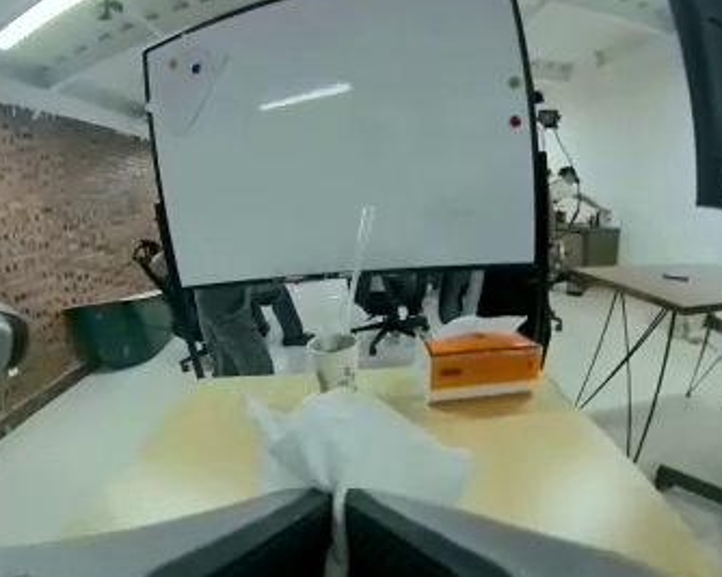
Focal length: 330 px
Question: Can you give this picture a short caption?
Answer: A gripper reaches over a table in a room with a big whiteboard.

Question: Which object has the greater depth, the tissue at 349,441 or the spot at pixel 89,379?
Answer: The spot at pixel 89,379.

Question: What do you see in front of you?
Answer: I see a light wooden table holding a crumpled white tissue, a cup with a straw and an orange box, with a large whiteboard, office chairs and people's legs behind it.

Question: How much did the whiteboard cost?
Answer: I can't tell its price from a photo.

